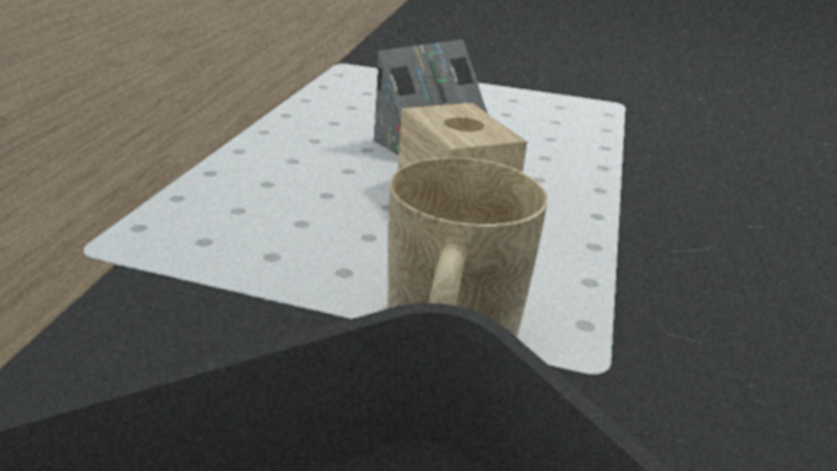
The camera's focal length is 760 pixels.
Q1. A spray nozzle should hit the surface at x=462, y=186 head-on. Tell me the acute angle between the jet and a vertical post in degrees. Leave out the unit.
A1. 88

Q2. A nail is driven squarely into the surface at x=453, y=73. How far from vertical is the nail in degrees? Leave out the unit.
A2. 53

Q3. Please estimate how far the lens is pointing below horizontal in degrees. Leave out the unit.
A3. 29

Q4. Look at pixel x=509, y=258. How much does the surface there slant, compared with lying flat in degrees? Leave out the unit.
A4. 88

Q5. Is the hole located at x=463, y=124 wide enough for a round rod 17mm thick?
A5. Yes

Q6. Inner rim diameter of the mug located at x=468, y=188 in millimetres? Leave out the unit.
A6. 68

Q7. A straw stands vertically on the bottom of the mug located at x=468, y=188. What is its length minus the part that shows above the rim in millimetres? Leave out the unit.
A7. 67

